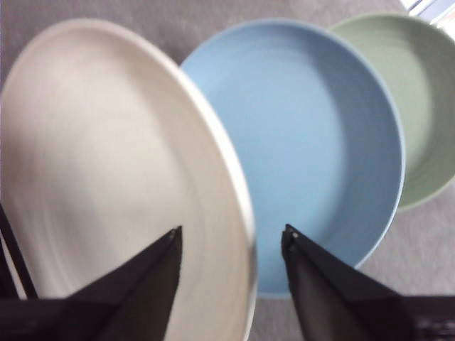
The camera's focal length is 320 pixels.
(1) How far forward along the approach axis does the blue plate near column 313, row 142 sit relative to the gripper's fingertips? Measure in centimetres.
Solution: 12.4 cm
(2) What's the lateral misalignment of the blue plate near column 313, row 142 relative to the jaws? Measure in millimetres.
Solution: right 61 mm
